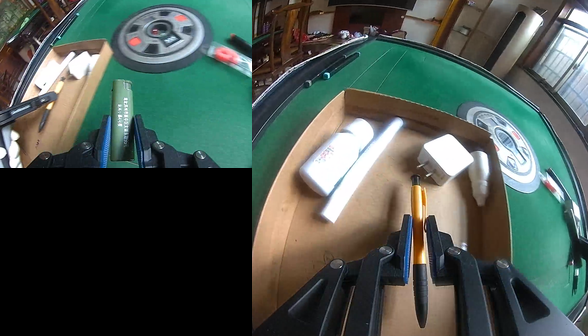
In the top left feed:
How far from the camera would you say the packet seen at 232,60 is? Report lengths in cm. Round it. Leave out the unit. -> 17
Would you say the olive-green lighter seen at 122,120 is wider than 3 centimeters? Write 1 for yes and 0 for no. -> 0
Give me the range from the camera to the olive-green lighter seen at 122,120. Report lengths in cm. Round it. Leave out the unit. -> 11
